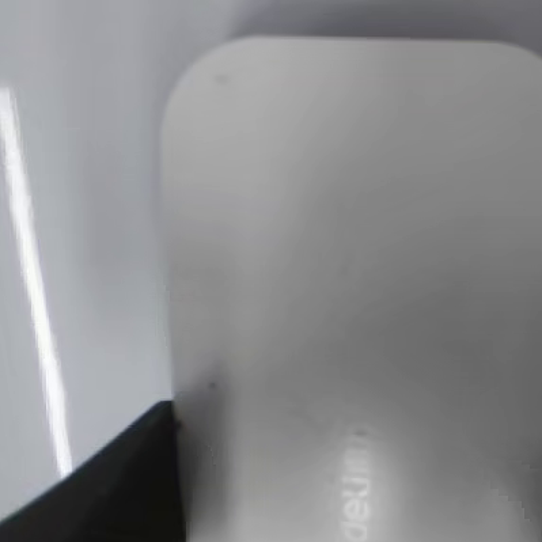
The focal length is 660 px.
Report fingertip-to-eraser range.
Around 0.030 m.
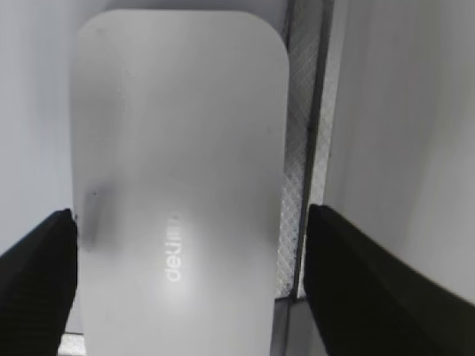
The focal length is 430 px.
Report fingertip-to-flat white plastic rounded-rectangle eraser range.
Around 0.018 m.
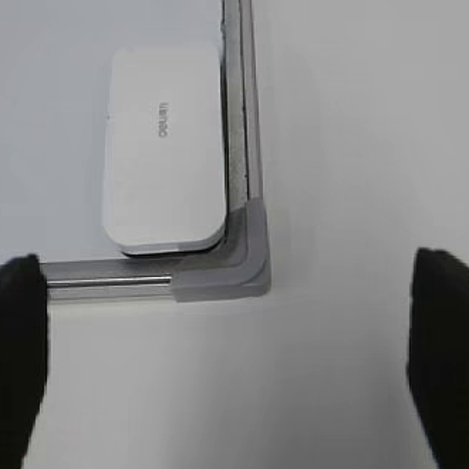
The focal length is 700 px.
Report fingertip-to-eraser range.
Around 0.241 m.
